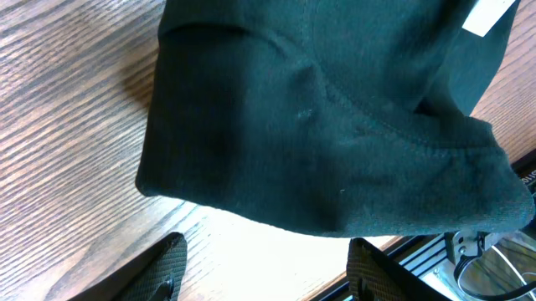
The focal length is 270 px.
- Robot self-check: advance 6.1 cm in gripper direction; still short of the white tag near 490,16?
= yes
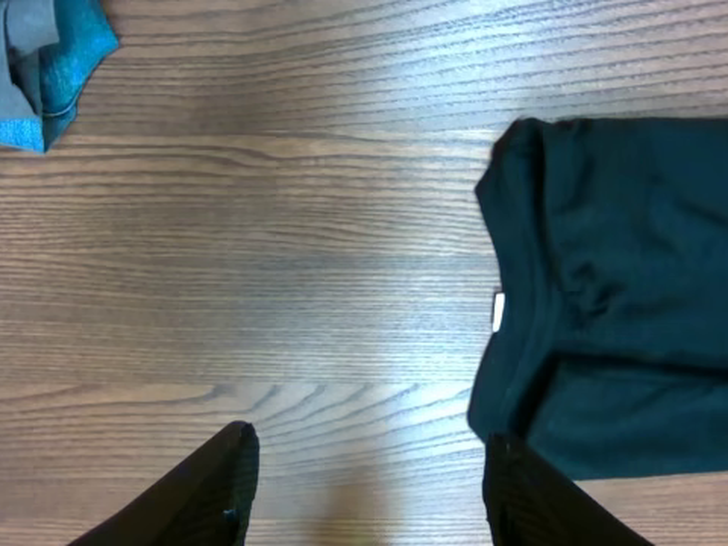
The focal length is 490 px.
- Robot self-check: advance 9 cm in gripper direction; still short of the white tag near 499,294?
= yes
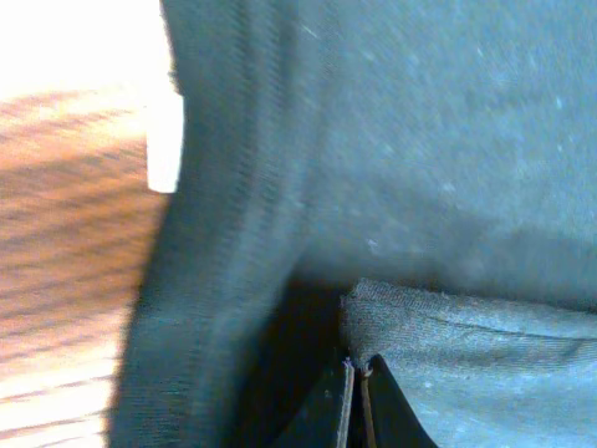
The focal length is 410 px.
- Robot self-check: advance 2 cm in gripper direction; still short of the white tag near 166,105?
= yes
